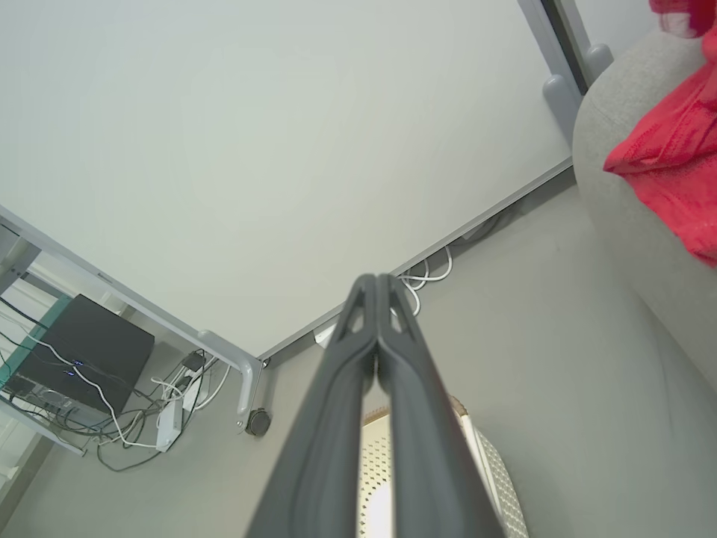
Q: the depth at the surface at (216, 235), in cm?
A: Roughly 77.6 centimetres.
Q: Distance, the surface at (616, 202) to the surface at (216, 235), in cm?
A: Around 70.6 centimetres, point to point.
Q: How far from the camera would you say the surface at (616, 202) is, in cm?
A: Around 30.8 centimetres.
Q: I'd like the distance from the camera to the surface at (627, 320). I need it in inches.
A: The depth is 20.0 inches.
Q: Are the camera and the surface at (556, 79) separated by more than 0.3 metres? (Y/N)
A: Y
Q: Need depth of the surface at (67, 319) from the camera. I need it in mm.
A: The depth is 1718 millimetres.
